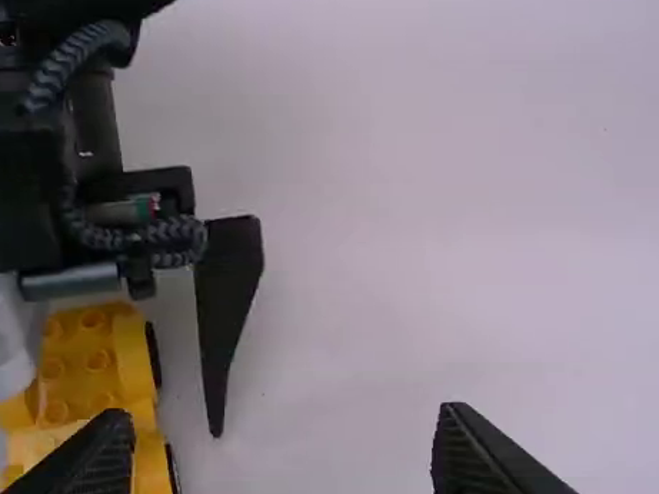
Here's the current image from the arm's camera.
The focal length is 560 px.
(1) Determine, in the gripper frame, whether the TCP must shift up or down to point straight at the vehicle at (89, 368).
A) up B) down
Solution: B
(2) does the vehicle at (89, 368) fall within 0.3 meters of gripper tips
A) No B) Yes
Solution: B
